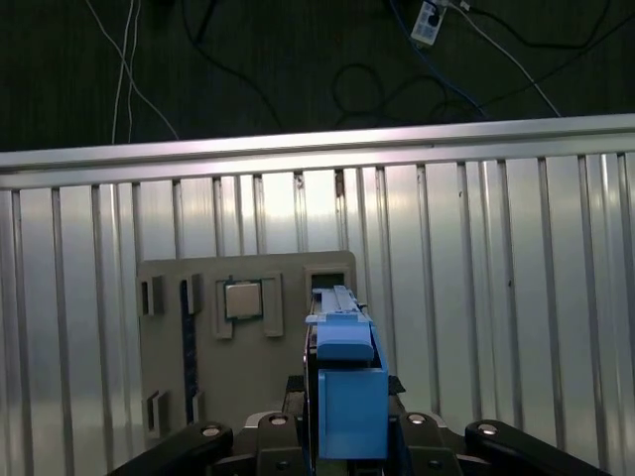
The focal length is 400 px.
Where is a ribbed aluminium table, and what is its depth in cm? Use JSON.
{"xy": [496, 298], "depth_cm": 38.5}
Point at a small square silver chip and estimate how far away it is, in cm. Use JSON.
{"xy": [243, 300], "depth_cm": 36.5}
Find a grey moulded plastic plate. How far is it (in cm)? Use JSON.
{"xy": [170, 338], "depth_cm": 37.4}
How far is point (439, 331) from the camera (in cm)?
38.3
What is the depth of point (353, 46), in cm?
123.1
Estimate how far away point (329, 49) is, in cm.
123.0
